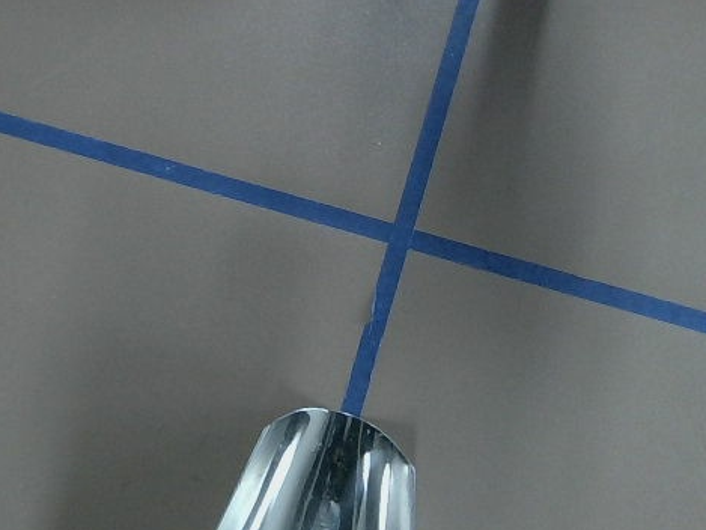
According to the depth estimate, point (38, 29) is 340mm from the camera.
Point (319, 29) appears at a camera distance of 349mm.
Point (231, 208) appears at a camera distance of 336mm.
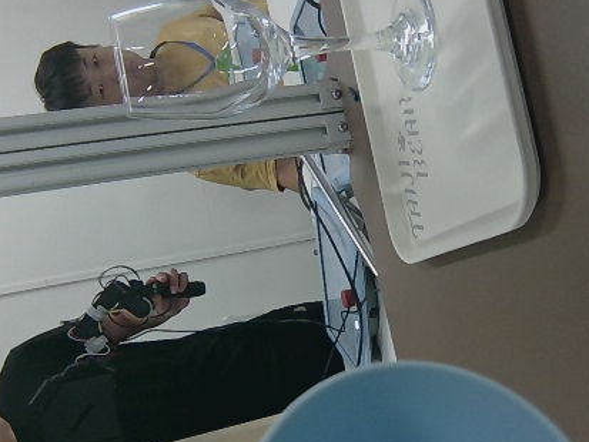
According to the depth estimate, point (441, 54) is 420mm from the camera.
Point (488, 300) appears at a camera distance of 414mm.
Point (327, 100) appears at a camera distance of 623mm.
